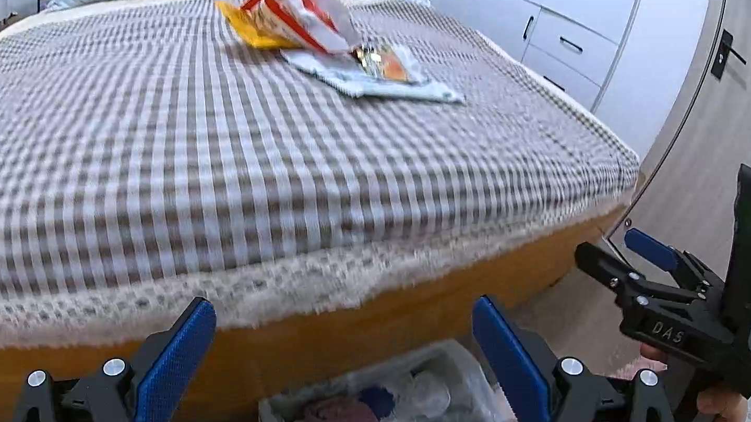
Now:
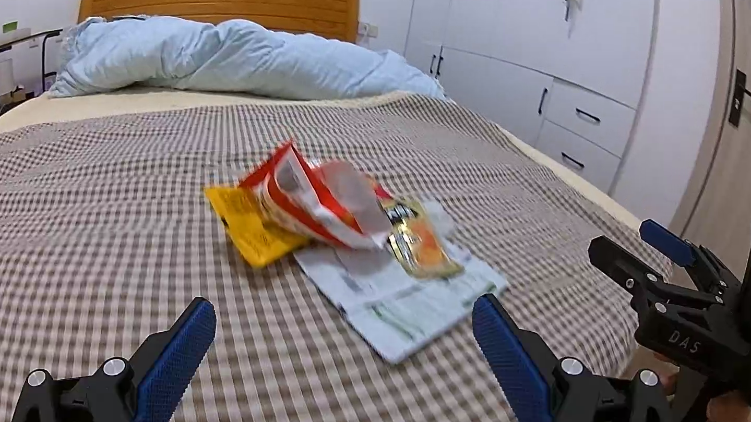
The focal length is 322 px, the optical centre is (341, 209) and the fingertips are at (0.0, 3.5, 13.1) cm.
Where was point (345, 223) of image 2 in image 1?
[322, 21]
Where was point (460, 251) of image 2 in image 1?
[423, 77]
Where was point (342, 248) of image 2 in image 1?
[319, 50]
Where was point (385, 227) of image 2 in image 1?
[356, 42]
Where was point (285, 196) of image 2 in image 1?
[277, 4]
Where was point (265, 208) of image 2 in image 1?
[261, 18]
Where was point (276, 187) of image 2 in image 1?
out of view
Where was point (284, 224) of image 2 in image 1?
[274, 29]
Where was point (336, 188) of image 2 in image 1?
[318, 3]
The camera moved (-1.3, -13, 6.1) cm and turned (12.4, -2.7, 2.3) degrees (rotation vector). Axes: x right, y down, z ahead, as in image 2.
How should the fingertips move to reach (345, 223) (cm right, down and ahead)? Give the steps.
Match in image 1: (322, 21)
Lens distortion: too large to triangulate
Depth ≈ 25.0 cm
Right of the camera = (x − centre x) × depth / focal length = (345 − 341) × 25.0 / 322 = 0.3 cm
Down from the camera = (y − centre y) × depth / focal length = (223 − 209) × 25.0 / 322 = 1.1 cm
Offset = (right, down, depth) − fingertips = (0.3, 1.1, 25.0) − (0.0, 3.5, 13.1) = (0.3, -2.4, 11.9) cm
If I closed now, would that point be between the fingertips? no
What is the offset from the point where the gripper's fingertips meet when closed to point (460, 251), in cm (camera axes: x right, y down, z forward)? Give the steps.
Match in image 1: (423, 77)
Lens distortion: too large to triangulate
Depth ≈ 32.4 cm
Right of the camera ≈ 12.6 cm
Down from the camera ≈ 4.4 cm
Offset = (right, down, depth) − fingertips = (12.6, 4.4, 32.4) − (0.0, 3.5, 13.1) = (12.6, 0.9, 19.3) cm
If I closed now, would that point be between the fingertips? no
